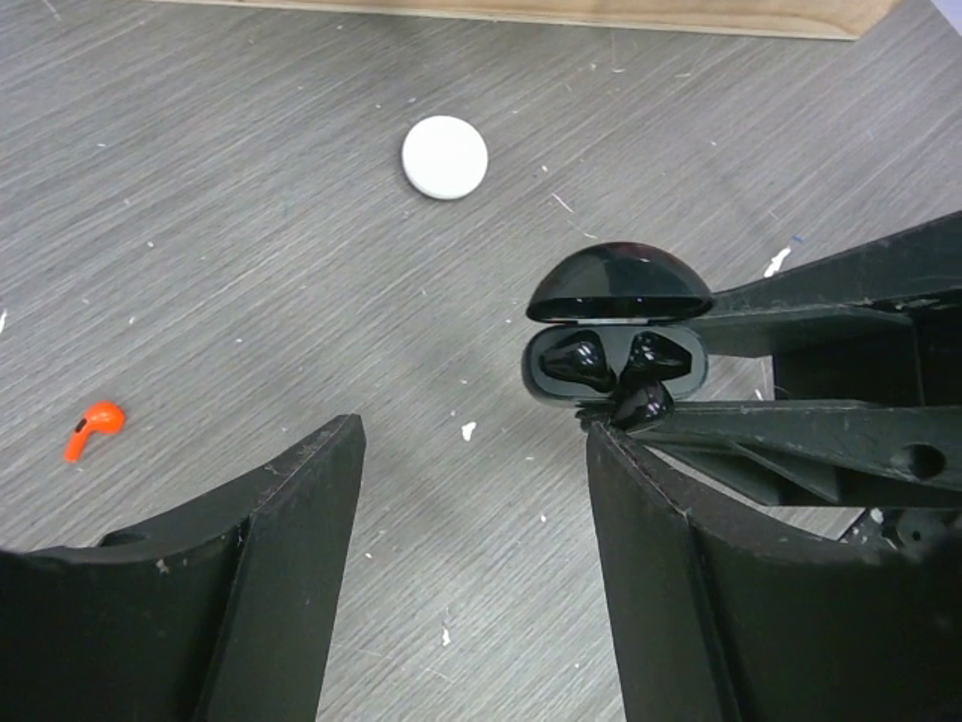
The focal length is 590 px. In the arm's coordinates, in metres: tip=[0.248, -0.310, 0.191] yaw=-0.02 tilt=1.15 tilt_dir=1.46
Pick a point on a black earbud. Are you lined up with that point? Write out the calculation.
Black earbud: pixel (642, 403)
Where the gripper would land, going straight down: (411, 478)
Offset right in the image ≈ 0.043 m
Offset up in the image ≈ 0.008 m
Image right, in the arm's axes = (cos(yaw), sin(yaw)) = (cos(-0.02), sin(-0.02)) = (1.000, -0.020)
Image up, in the arm's axes = (-sin(yaw), cos(yaw)) = (0.020, 1.000)
Move = offset right × image right + offset up × image up = 0.043 × (1.000, -0.020) + 0.008 × (0.020, 1.000) = (0.043, 0.007) m
Target = tip + move = (0.248, -0.310) + (0.043, 0.007) = (0.291, -0.303) m
Distance to move = √(0.043² + 0.007²) = 0.044 m
Lined up (within 0.02 m)? 0.044 ≥ 0.02, so no
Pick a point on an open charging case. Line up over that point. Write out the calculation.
Open charging case: pixel (614, 324)
Where the gripper would land, going straight down: (411, 478)
Offset right in the image ≈ 0.034 m
Offset up in the image ≈ 0.028 m
Image right, in the arm's axes = (cos(yaw), sin(yaw)) = (cos(-0.02), sin(-0.02)) = (1.000, -0.020)
Image up, in the arm's axes = (-sin(yaw), cos(yaw)) = (0.020, 1.000)
Move = offset right × image right + offset up × image up = 0.034 × (1.000, -0.020) + 0.028 × (0.020, 1.000) = (0.035, 0.027) m
Target = tip + move = (0.248, -0.310) + (0.035, 0.027) = (0.283, -0.283) m
Distance to move = √(0.035² + 0.027²) = 0.044 m
Already lined up (within 0.02 m)? 0.044 ≥ 0.02, so no
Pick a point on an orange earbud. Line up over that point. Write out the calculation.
Orange earbud: pixel (93, 429)
Where the gripper would land, going straight down: (411, 478)
Offset right in the image ≈ -0.153 m
Offset up in the image ≈ 0.019 m
Image right, in the arm's axes = (cos(yaw), sin(yaw)) = (cos(-0.02), sin(-0.02)) = (1.000, -0.020)
Image up, in the arm's axes = (-sin(yaw), cos(yaw)) = (0.020, 1.000)
Move = offset right × image right + offset up × image up = -0.153 × (1.000, -0.020) + 0.019 × (0.020, 1.000) = (-0.153, 0.022) m
Target = tip + move = (0.248, -0.310) + (-0.153, 0.022) = (0.095, -0.288) m
Distance to move = √((-0.153)² + 0.022²) = 0.155 m
Already lined up (within 0.02 m)? 0.155 ≥ 0.02, so no
